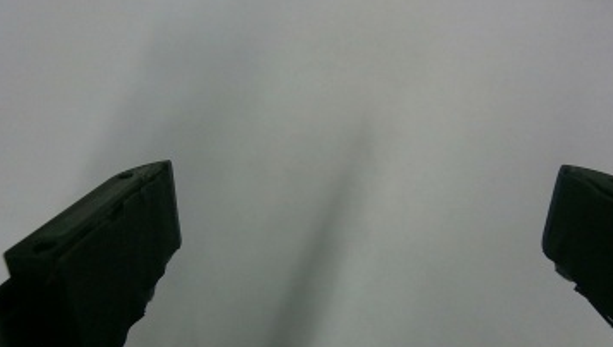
The depth of the point at (594, 152) is 8.1 inches.
The point at (522, 67) lies at roughly 8.4 inches from the camera.
In this image, the depth of the point at (316, 219) is roughly 7.8 inches.
